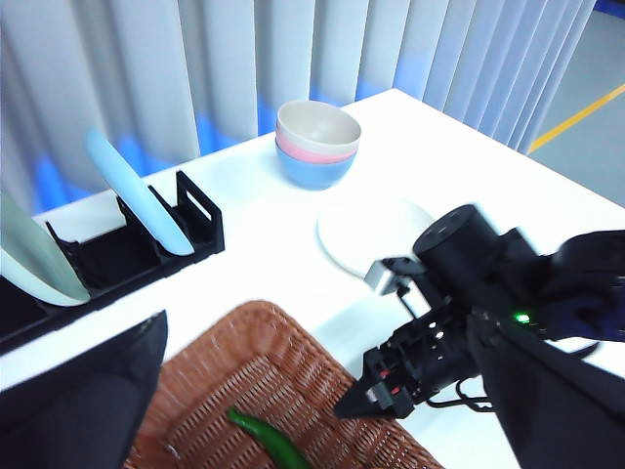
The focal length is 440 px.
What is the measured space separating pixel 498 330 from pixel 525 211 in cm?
78.9

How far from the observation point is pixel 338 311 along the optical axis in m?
0.609

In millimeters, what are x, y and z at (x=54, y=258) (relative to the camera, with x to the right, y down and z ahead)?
(-330, 29, 555)

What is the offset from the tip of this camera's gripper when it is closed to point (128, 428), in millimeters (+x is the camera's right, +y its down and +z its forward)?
(-33, 7, -55)

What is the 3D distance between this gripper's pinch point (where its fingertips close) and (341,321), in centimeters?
47.4

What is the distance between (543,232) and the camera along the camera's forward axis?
2.530 feet

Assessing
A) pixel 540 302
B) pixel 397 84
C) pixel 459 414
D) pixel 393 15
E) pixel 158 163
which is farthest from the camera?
pixel 397 84

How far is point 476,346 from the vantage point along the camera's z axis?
0.350 feet

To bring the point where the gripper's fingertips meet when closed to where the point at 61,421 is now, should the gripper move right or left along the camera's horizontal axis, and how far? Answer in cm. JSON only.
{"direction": "left", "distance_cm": 3.5}

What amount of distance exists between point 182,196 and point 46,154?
0.702 feet

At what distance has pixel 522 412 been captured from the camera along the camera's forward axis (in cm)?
7.8

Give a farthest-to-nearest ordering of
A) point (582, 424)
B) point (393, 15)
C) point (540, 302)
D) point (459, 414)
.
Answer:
point (393, 15)
point (540, 302)
point (459, 414)
point (582, 424)

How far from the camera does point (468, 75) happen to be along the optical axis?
4.244 ft

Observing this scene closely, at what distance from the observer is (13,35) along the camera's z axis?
55.3 cm

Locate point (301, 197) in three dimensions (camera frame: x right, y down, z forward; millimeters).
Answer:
(-33, -65, 777)

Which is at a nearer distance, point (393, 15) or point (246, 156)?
point (246, 156)

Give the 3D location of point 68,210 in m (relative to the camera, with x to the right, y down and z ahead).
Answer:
(-0.390, -0.038, 0.693)

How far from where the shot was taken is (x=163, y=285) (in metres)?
0.617

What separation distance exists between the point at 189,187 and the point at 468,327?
23.74 inches

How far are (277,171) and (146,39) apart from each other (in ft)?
0.976

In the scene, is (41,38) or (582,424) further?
(41,38)

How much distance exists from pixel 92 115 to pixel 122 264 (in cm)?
23.6

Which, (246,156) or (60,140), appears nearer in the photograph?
(60,140)

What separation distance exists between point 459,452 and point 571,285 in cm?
24.3

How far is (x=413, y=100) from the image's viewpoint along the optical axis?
109.1cm

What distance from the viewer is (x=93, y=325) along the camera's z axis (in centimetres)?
56.2

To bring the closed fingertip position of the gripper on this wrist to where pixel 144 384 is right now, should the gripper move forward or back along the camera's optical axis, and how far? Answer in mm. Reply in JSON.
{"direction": "back", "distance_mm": 43}
